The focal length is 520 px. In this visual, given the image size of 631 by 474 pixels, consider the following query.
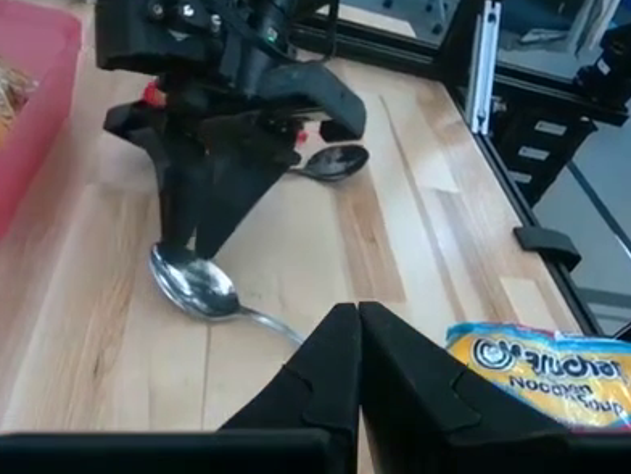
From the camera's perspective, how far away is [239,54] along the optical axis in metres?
0.272

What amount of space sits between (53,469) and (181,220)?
0.893 feet

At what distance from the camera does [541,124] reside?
27.40 inches

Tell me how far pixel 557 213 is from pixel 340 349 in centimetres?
239.8

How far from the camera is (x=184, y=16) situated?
0.249 m

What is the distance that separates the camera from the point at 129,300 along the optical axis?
0.961 ft

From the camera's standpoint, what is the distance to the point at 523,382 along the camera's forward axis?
0.891ft

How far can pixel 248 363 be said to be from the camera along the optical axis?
285mm

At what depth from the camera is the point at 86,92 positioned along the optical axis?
0.423 m

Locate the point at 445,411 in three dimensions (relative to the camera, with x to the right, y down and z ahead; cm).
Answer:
(1.6, 2.1, 6.3)

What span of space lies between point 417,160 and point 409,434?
0.447m

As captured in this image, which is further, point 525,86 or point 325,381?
point 525,86

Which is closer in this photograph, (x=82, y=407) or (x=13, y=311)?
(x=82, y=407)

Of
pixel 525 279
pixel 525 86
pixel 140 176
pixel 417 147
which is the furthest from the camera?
pixel 525 86

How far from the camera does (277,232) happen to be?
36.8 centimetres

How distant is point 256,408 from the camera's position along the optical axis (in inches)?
2.50

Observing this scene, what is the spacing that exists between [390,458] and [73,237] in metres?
0.284

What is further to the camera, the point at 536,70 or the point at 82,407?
the point at 536,70

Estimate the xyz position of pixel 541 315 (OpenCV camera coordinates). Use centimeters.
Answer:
(16.7, 5.8, 38.5)

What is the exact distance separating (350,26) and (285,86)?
433 millimetres

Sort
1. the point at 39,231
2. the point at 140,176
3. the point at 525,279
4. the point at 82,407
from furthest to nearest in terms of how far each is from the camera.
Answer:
1. the point at 525,279
2. the point at 140,176
3. the point at 39,231
4. the point at 82,407

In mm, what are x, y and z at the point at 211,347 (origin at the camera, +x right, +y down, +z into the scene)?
(-57, 61, 286)

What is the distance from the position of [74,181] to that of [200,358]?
15.8 cm
